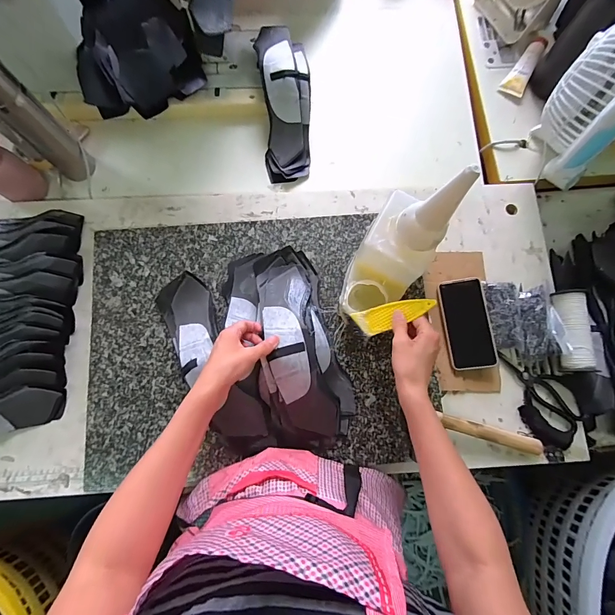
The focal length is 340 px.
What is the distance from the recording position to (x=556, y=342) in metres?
0.600

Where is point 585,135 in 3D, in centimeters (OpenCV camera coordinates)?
(45.4, -28.2, 56.0)

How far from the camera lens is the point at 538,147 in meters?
0.711

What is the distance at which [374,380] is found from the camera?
0.596 meters

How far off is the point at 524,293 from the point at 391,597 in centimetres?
56.7

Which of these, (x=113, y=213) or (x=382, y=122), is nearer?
(x=113, y=213)

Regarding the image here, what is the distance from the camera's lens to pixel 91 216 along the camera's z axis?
667mm

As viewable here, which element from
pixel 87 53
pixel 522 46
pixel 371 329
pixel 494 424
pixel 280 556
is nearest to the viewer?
pixel 280 556

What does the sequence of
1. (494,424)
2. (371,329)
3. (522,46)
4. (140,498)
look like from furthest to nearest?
(522,46)
(494,424)
(371,329)
(140,498)

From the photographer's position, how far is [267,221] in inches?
25.69

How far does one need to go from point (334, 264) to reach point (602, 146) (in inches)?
18.64

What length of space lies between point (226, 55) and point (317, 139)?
0.272m

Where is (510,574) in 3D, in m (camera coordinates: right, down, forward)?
(0.204, 0.268, 0.345)

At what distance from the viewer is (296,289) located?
0.561 m

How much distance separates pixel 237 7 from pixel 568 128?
769 millimetres

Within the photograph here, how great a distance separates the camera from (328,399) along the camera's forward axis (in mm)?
534

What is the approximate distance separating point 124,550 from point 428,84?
39.22 inches

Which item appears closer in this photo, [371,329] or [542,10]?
[371,329]

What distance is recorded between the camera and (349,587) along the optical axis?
0.733 ft

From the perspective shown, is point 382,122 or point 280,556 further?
point 382,122

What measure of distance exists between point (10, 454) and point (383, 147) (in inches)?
35.94

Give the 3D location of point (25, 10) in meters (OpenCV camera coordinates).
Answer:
(-0.494, -0.518, 0.599)

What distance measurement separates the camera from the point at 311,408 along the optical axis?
535 millimetres
